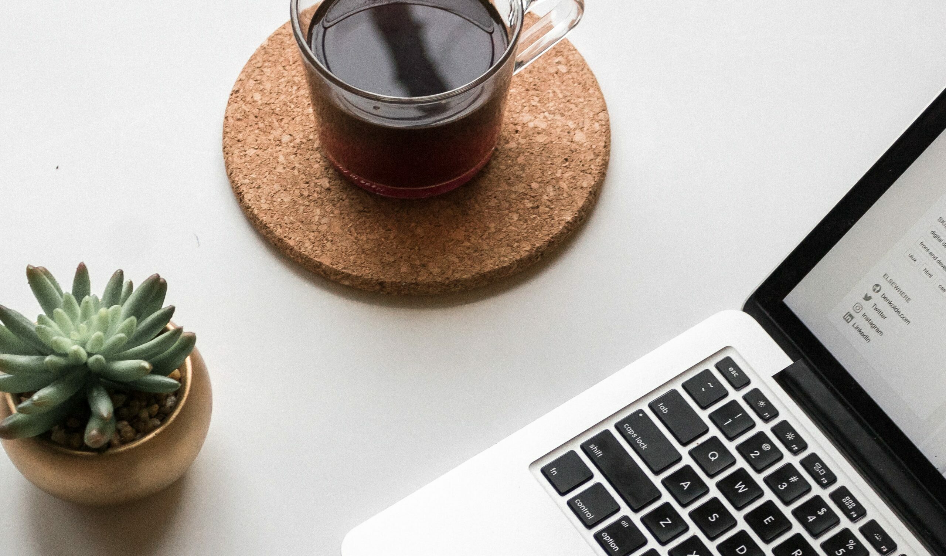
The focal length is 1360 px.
Of the two, the cork coaster near (425, 228) and the green succulent leaf near (55, 392), the one nearest the camera is the green succulent leaf.
The 3D distance between the cork coaster near (425, 228) and the green succulent leaf near (55, 392) comes to 8.3 in.
The spot at (154, 39) has a depth from the camera of 28.6 in.
The spot at (229, 210) sits 26.8 in from the camera.
The picture puts the spot at (547, 69) at a depth of 28.4 in.
